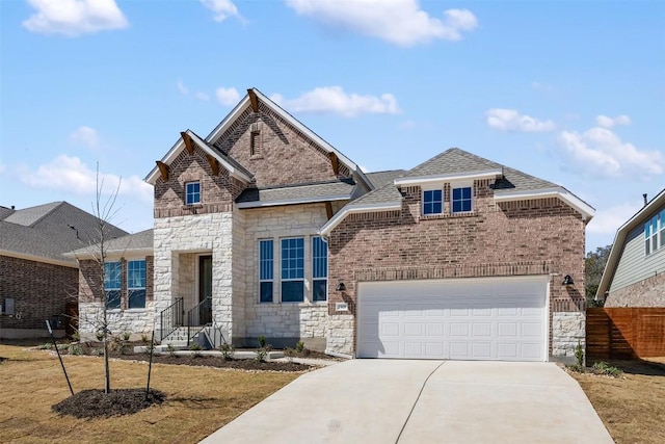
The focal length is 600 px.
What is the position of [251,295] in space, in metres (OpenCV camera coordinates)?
(-2.77, 2.53, 20.69)

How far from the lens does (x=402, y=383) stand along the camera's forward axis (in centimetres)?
1295

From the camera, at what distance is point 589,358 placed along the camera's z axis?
18016 mm

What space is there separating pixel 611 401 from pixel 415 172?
8.57 m

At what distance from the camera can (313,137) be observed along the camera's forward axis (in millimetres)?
21031

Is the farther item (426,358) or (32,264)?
(32,264)

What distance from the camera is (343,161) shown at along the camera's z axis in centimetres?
2056

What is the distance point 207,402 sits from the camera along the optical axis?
11891 mm

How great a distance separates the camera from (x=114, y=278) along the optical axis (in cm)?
2353

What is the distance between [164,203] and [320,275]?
6175mm

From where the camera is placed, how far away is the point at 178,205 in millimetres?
21094

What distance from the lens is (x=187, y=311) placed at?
2139 cm

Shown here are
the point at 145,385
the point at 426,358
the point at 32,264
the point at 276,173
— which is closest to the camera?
the point at 145,385

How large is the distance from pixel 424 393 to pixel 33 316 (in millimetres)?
20558

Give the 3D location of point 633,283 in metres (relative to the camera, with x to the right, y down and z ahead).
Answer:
(14.11, 2.88, 28.25)

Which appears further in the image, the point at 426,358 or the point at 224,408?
the point at 426,358

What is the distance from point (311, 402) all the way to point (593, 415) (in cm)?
508

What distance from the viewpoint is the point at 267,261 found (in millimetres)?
20734

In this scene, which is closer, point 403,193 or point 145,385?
point 145,385

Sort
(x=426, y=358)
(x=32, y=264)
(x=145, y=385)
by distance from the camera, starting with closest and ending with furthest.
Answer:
1. (x=145, y=385)
2. (x=426, y=358)
3. (x=32, y=264)

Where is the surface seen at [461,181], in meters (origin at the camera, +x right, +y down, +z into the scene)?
(3.67, -1.15, 17.11)

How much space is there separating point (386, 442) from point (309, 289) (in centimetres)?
1097

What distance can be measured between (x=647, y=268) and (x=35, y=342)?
2569 cm
